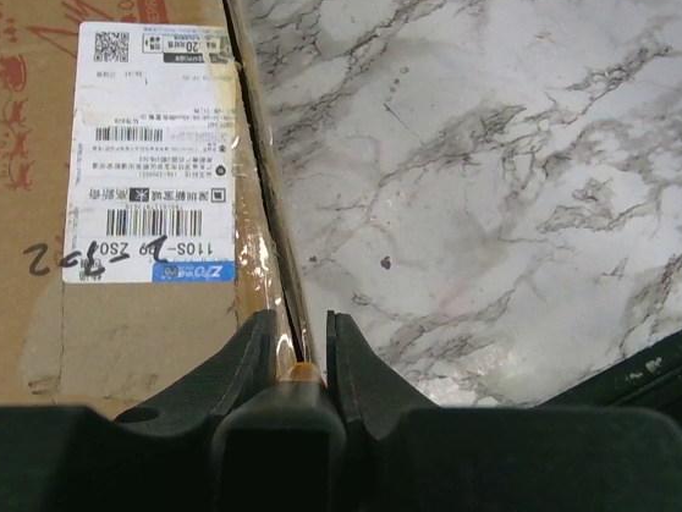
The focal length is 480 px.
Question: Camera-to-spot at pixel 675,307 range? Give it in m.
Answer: 0.373

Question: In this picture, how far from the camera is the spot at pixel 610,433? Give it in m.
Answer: 0.033

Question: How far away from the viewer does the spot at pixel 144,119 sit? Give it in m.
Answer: 0.223

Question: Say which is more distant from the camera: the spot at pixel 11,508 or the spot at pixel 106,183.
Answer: spot at pixel 106,183

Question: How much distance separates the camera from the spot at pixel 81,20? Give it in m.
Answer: 0.228

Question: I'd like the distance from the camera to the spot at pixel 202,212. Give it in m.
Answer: 0.222

